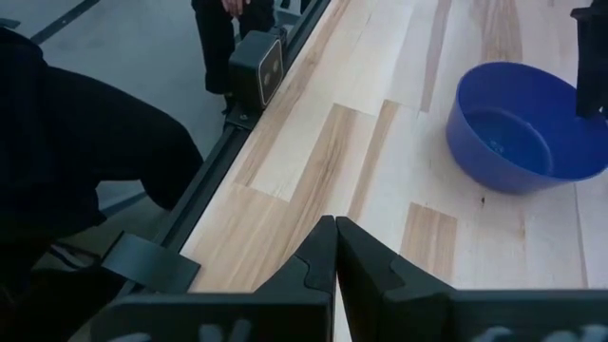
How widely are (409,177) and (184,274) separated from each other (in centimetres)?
18.0

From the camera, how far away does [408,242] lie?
219 mm

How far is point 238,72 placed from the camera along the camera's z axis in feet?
0.760

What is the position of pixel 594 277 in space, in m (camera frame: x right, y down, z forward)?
(0.205, 0.074, 0.216)

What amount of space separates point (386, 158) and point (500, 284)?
0.394 feet

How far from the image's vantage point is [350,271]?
0.268 ft

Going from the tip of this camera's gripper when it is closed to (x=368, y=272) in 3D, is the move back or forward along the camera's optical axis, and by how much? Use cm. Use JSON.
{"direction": "back", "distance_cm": 4.2}

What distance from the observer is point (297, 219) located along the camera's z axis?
0.727ft

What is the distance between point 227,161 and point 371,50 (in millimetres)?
197

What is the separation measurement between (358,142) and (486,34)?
238 millimetres

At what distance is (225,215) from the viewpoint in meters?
0.219

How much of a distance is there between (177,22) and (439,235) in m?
1.808

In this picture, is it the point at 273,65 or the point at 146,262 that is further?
the point at 273,65

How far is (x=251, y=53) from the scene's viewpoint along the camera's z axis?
0.760 feet

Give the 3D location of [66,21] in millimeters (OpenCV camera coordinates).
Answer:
(-1233, -785, 1579)

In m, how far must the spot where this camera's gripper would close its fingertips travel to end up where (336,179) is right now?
0.134

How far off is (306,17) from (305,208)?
9.28 inches

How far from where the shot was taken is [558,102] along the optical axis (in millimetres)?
267

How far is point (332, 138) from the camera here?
0.262m

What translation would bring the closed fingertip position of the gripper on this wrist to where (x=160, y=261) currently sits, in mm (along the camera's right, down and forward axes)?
(-102, 37, 83)

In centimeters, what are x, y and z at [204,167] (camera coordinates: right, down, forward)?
(-7.7, -0.4, 23.8)

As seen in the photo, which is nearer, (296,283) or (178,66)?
(296,283)

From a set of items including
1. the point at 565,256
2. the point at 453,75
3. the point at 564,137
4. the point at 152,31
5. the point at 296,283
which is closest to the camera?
the point at 296,283

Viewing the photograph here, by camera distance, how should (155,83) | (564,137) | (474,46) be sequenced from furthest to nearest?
(155,83) > (474,46) > (564,137)

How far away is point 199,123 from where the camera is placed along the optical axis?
128.1cm

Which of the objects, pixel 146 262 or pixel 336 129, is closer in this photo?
pixel 146 262

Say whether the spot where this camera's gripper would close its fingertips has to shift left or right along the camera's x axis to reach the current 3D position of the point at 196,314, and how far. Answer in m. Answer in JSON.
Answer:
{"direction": "left", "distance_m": 0.023}
